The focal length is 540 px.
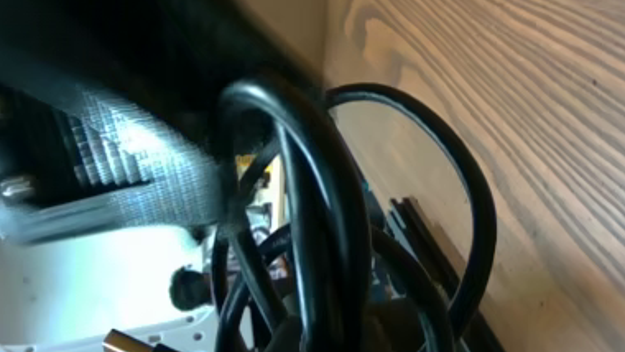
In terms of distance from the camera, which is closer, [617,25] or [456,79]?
[617,25]

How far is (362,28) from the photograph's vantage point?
647mm

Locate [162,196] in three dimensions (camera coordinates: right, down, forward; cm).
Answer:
(-2.9, 0.4, 10.5)

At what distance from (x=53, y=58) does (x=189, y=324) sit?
1.006 ft

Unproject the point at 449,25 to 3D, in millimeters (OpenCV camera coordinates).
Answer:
(110, -121, 416)

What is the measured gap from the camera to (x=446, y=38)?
1.393 ft

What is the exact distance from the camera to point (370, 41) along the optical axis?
2.038 feet

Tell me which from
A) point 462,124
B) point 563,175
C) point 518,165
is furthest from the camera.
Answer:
point 462,124

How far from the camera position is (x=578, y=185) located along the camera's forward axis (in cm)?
28.3

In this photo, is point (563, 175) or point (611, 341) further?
point (563, 175)

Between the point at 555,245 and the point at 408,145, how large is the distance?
0.764 ft

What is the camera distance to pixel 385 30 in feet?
1.858

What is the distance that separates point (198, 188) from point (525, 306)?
30.0 cm

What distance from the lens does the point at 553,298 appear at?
313 mm

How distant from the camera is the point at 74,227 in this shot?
121 millimetres

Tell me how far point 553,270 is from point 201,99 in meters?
0.271

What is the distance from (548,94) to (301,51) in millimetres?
596

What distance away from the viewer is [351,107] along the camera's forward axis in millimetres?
725

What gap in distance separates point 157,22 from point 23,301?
295.5cm

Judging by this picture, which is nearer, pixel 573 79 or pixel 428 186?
pixel 573 79

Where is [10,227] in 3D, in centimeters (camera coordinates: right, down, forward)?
(-7.2, 1.2, 13.0)

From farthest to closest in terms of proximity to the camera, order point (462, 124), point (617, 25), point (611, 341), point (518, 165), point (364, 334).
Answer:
point (462, 124) > point (518, 165) > point (611, 341) > point (617, 25) > point (364, 334)

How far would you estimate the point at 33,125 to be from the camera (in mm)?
114
